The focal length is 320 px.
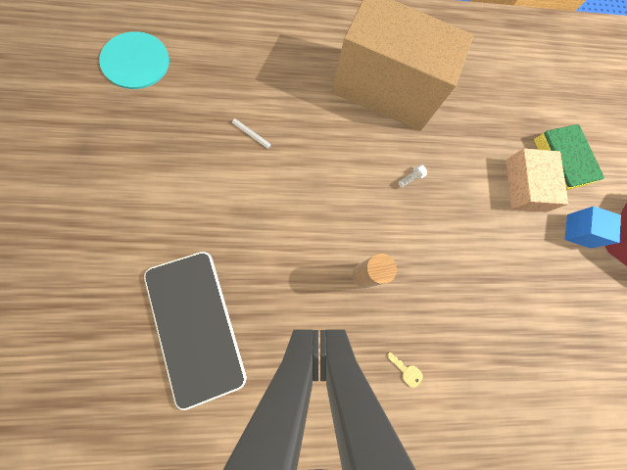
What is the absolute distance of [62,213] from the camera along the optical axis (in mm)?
377

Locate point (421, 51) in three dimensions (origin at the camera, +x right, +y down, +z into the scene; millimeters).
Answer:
(124, -211, 364)

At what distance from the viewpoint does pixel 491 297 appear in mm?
405

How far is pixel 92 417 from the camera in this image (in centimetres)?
33.3

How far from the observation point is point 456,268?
409mm

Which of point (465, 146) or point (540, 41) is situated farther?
point (540, 41)

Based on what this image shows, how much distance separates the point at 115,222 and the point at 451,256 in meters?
0.421

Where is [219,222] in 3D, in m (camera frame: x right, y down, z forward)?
(-0.116, -0.015, 0.393)

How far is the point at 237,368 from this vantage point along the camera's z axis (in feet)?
1.148

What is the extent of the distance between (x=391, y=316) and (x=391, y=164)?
20.2 centimetres

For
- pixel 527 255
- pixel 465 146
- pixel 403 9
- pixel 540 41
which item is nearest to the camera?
pixel 403 9

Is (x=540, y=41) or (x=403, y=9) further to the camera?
(x=540, y=41)

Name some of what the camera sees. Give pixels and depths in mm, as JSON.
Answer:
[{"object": "cylinder", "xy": [374, 271], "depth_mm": 324}, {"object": "cube", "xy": [593, 227], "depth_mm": 399}, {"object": "box", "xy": [400, 62], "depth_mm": 359}, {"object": "bolt", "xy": [413, 175], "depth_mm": 421}, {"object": "key", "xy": [408, 371], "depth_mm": 372}, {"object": "phone", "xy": [194, 330], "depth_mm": 355}]

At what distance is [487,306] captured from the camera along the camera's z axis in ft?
1.318

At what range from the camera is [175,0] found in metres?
0.461

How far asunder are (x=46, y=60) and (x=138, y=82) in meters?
0.125

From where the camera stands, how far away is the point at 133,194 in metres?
0.391

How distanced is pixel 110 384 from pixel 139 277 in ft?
0.381
